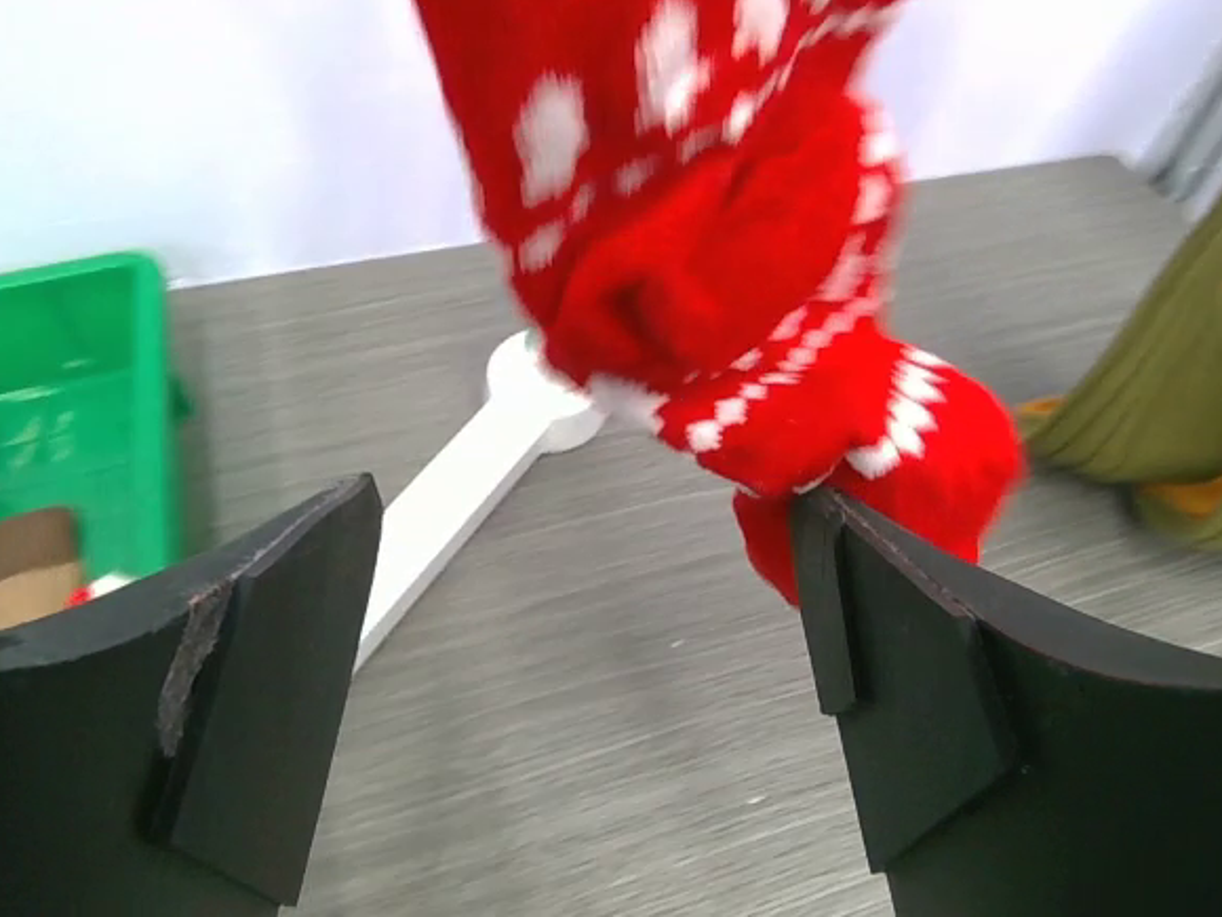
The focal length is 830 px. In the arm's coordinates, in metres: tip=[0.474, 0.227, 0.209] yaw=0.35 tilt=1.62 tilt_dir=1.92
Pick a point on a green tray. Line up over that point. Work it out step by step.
Green tray: pixel (45, 359)
Where the gripper would land: (590, 824)
Error right in the picture: about -0.262 m
Error up in the picture: about 0.192 m
Picture right, in the arm's axes = (cos(yaw), sin(yaw)) = (cos(0.35), sin(0.35)) = (0.939, 0.343)
Picture up, in the arm's axes = (-sin(yaw), cos(yaw)) = (-0.343, 0.939)
Move = error right * picture right + error up * picture up = -0.262 * (0.939, 0.343) + 0.192 * (-0.343, 0.939) = (-0.312, 0.090) m
Target = tip + move = (0.474, 0.227) + (-0.312, 0.090) = (0.162, 0.317) m
Length of the move = sqrt((-0.312)^2 + 0.090^2) = 0.325 m
Lined up before the move (within 0.02 m)? 0.325 >= 0.02, so no
